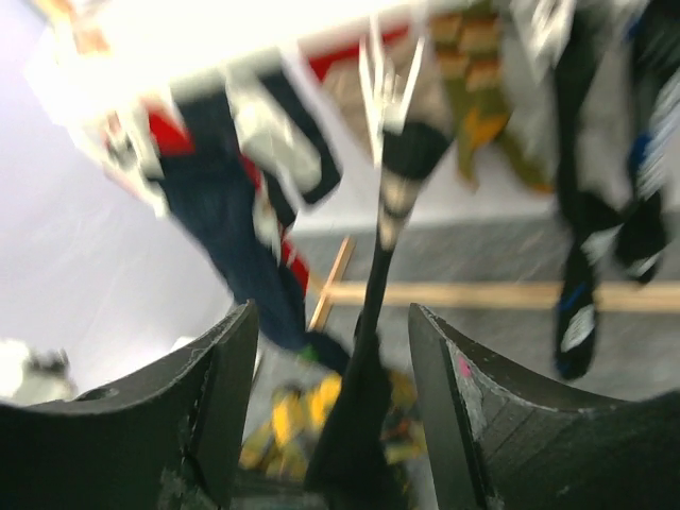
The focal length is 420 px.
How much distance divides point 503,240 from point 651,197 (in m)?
0.370

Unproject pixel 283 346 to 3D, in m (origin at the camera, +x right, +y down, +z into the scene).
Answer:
(-0.037, 0.062, 0.283)

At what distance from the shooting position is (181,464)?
0.250 ft

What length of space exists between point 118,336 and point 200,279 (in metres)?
0.217

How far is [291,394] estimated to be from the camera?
55.2 centimetres

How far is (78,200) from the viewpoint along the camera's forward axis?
0.744 m

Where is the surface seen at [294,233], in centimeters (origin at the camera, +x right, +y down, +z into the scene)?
(-10.2, -5.4, 99.2)

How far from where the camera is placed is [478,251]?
27.57 inches

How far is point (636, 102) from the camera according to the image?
0.273 m

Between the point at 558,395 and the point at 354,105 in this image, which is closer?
the point at 558,395

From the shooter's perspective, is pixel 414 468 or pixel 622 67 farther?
pixel 414 468

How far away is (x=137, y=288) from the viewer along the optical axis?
0.831m

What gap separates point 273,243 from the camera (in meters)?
0.242

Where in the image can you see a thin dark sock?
(371, 308)

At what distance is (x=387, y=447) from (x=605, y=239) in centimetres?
32.9

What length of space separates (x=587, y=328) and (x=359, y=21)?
0.405 metres

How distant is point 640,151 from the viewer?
0.960ft

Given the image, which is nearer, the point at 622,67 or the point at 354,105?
the point at 622,67
